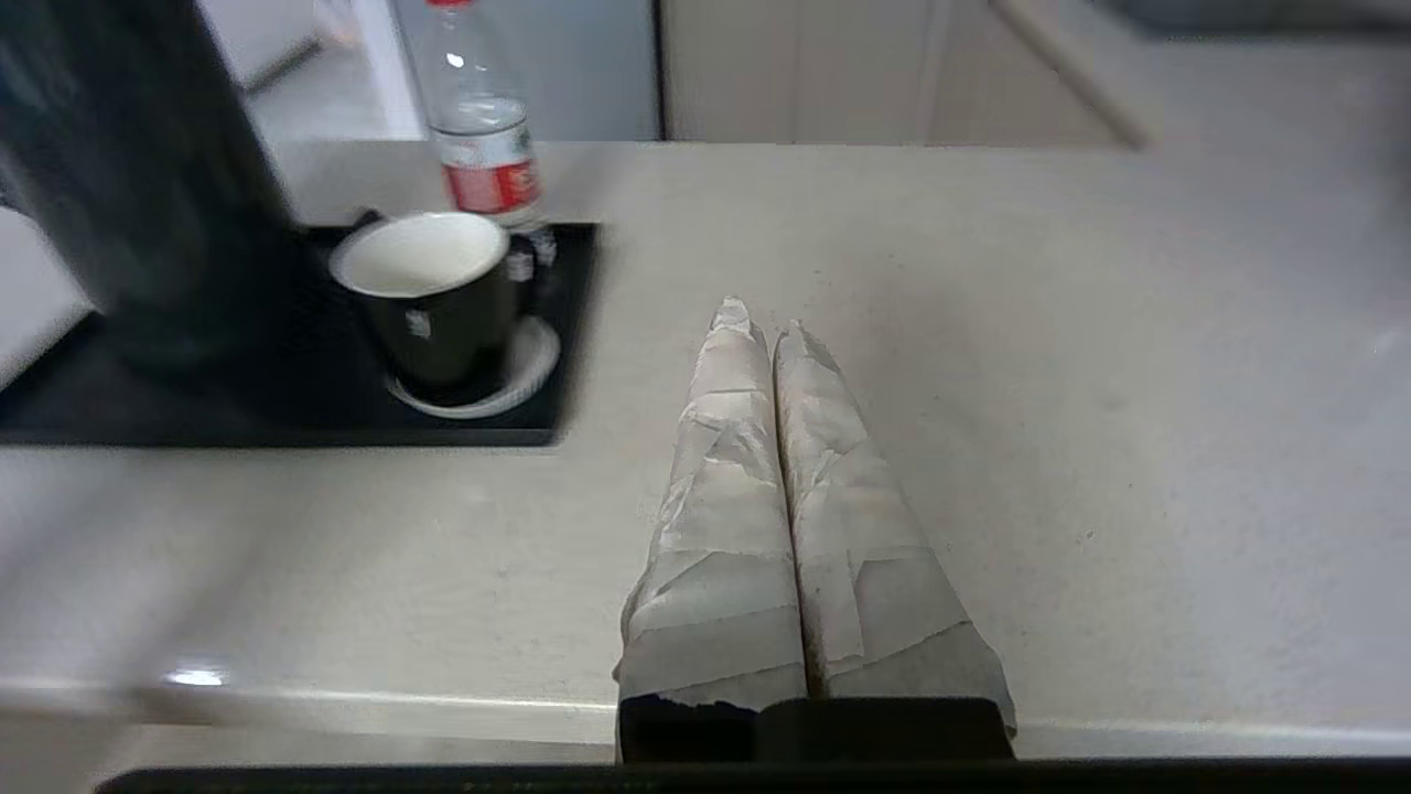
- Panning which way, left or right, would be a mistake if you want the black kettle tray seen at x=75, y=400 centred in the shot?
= right
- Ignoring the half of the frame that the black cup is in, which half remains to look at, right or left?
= right
